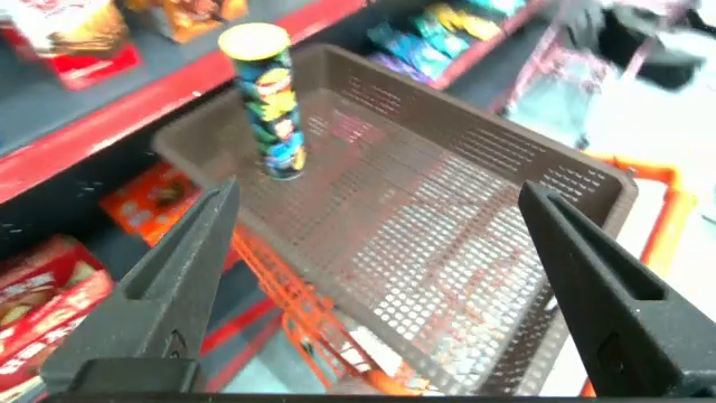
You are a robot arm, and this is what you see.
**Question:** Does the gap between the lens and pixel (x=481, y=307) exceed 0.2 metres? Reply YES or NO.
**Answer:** YES

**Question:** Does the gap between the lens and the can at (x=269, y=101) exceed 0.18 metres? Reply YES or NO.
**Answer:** YES

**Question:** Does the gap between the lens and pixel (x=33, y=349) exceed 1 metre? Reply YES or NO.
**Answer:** NO

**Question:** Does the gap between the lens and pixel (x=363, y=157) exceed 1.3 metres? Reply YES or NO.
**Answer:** NO

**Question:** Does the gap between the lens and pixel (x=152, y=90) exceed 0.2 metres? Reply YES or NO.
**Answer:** YES

